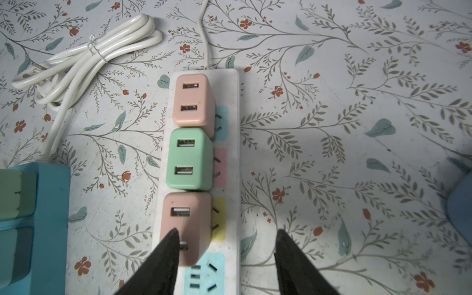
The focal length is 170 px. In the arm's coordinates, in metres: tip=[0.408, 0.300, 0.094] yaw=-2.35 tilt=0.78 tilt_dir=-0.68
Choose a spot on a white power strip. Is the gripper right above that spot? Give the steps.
White power strip: pixel (236, 158)
Spot straight below the gripper: (231, 225)
Error right in the picture: about 0.005 m
Error up in the picture: about 0.054 m
Picture right, in the arm's axes = (cos(yaw), sin(yaw)) = (cos(-2.35), sin(-2.35)) = (-0.703, -0.711)
Picture up, in the arm's axes = (-sin(yaw), cos(yaw)) = (0.711, -0.703)
Move = error right * picture right + error up * picture up = 0.005 * (-0.703, -0.711) + 0.054 * (0.711, -0.703) = (0.035, -0.042) m
Goal = tip + move = (0.408, 0.300) + (0.035, -0.042) = (0.443, 0.258) m
Distance to move = sqrt(0.035^2 + (-0.042)^2) = 0.055 m
Lined up (within 0.02 m)? 0.055 >= 0.02, so no
